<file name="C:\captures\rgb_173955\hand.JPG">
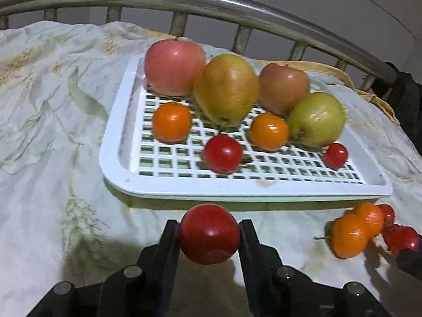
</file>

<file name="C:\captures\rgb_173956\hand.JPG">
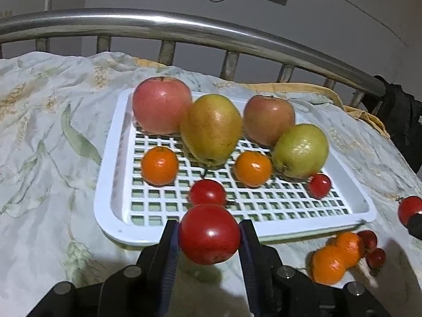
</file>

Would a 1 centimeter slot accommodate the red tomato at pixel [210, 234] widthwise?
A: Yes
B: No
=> B
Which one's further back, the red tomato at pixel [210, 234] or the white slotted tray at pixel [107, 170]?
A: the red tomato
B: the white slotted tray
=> B
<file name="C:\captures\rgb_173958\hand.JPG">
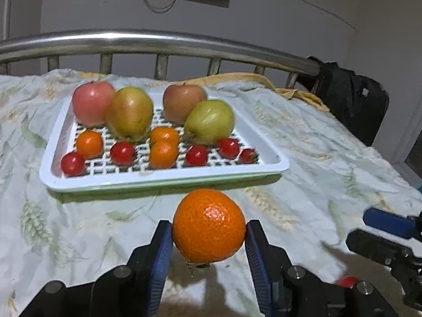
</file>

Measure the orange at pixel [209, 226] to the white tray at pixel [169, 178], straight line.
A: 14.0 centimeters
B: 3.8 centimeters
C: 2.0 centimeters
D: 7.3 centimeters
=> A
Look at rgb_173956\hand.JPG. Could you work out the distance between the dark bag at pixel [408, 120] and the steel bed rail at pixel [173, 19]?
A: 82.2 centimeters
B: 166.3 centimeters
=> A
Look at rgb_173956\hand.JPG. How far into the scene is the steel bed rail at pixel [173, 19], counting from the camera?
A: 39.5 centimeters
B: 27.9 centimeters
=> A
